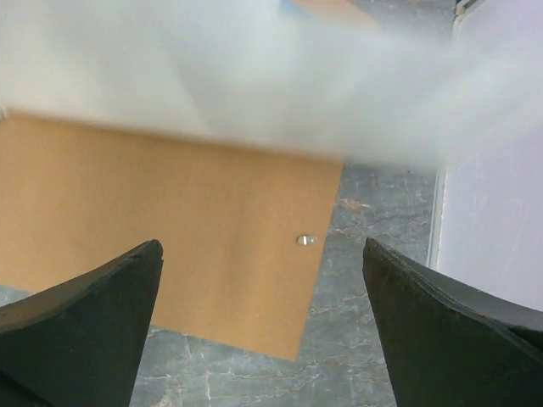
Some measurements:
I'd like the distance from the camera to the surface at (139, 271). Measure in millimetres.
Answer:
The depth is 123mm.
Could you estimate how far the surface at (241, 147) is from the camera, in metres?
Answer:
Looks like 0.357m.
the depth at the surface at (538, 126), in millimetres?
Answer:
Roughly 396mm from the viewpoint.
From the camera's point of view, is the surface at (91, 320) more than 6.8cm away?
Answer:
Yep
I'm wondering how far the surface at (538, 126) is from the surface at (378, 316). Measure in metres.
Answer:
Estimated: 0.384m.
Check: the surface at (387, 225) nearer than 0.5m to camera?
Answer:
Yep
